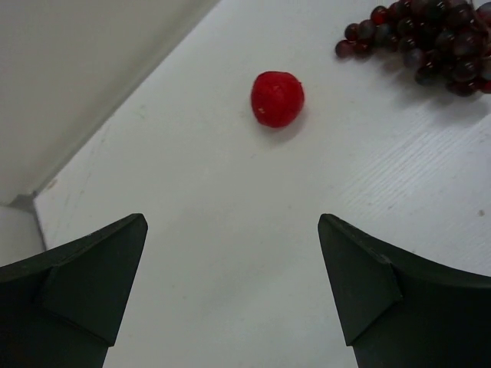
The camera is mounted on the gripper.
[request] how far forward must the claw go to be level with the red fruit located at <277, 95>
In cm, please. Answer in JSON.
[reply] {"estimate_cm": 21.4}
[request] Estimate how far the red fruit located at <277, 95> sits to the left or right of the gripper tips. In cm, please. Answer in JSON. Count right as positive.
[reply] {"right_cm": 4.7}
